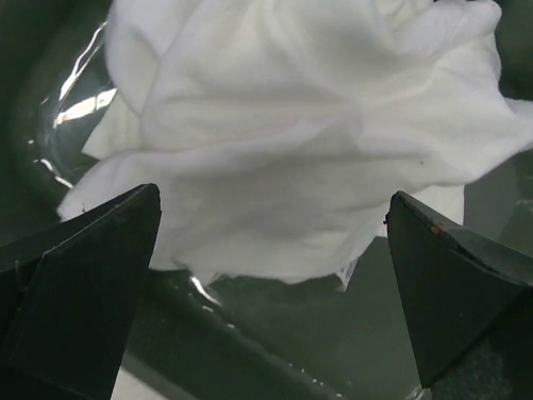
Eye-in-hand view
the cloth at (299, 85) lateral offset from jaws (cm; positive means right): 1.0
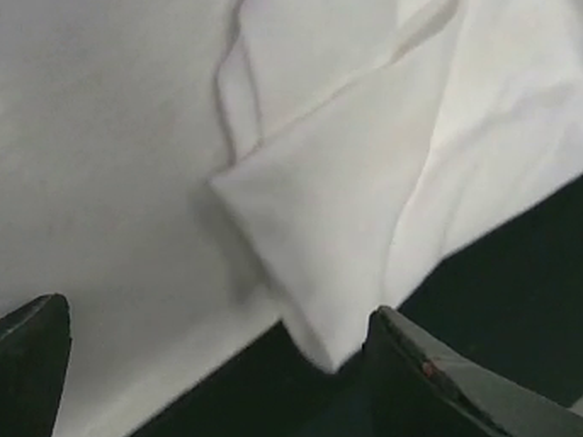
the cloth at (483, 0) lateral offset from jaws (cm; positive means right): 7.2
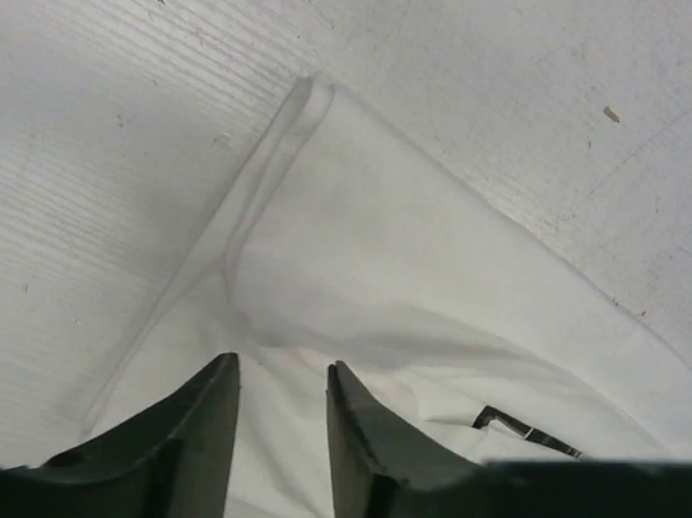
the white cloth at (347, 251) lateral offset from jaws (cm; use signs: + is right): 2.7
